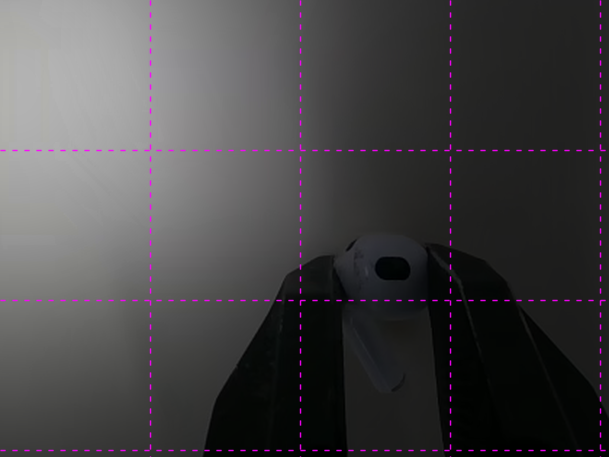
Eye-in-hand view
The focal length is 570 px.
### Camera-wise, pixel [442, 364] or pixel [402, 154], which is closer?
pixel [442, 364]

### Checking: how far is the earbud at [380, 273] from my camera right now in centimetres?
9.3

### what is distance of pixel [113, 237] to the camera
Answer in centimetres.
11.3

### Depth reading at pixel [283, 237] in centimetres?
11.0

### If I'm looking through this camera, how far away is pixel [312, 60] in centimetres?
10.0

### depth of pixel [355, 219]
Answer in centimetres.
10.9

